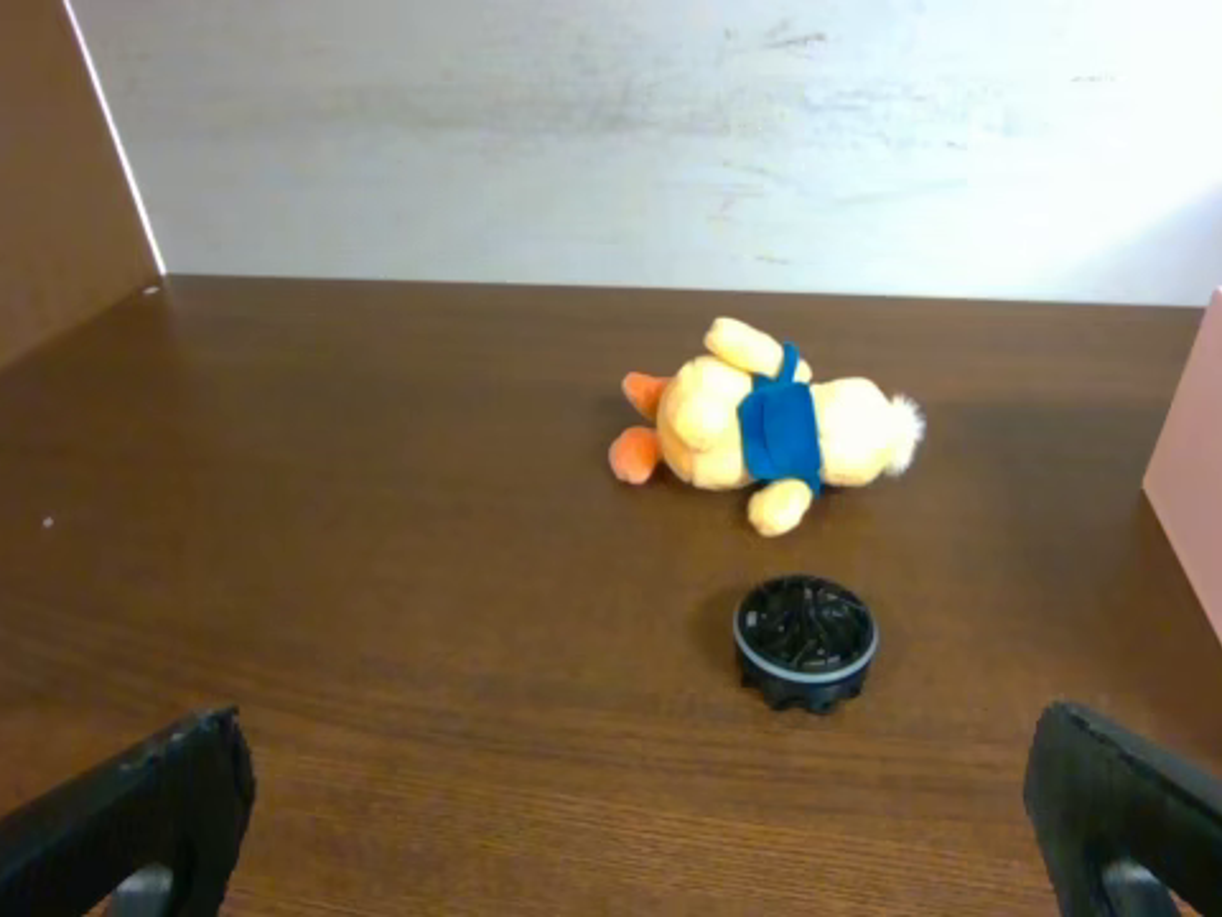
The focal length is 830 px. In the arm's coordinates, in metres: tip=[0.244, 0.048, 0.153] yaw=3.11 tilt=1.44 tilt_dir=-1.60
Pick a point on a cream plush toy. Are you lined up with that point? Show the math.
Cream plush toy: at (752, 424)
Where the gripper would land, going straight down: below the image
Offset right in the image ≈ 0.045 m
Offset up in the image ≈ 0.265 m
Image right, in the arm's axes = (cos(yaw), sin(yaw)) = (cos(3.11), sin(3.11)) = (-1.000, 0.032)
Image up, in the arm's axes = (-sin(yaw), cos(yaw)) = (-0.032, -1.000)
Move = offset right × image right + offset up × image up = 0.045 × (-1.000, 0.032) + 0.265 × (-0.032, -1.000) = (-0.053, -0.264) m
New position = tip + move = (0.244, 0.048) + (-0.053, -0.264) = (0.191, -0.216) m
Length of the move = √((-0.053)² + (-0.264)²) = 0.269 m
Lined up (within 0.02 m)? 0.269 ≥ 0.02, so no
